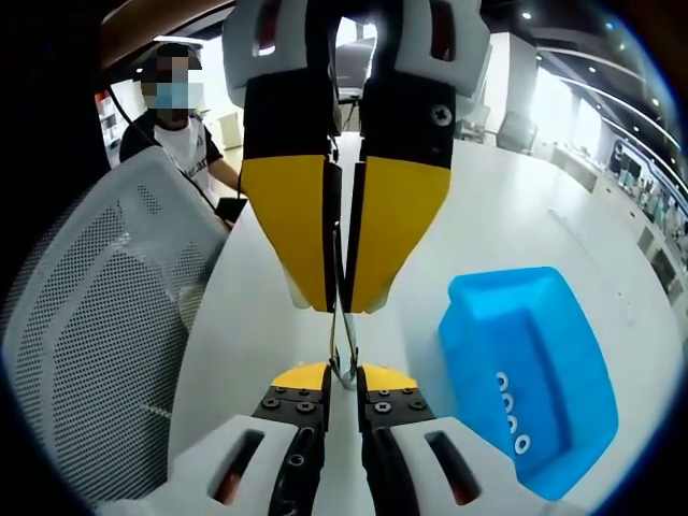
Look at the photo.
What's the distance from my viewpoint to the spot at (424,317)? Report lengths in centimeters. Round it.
17 centimeters
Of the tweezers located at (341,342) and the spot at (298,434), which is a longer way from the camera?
the tweezers located at (341,342)
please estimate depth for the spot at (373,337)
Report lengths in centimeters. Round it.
16 centimeters
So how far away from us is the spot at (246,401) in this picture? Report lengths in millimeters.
125 millimeters
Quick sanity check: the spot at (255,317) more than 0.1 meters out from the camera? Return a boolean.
true
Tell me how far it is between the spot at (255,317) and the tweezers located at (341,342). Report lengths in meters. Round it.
0.07 meters
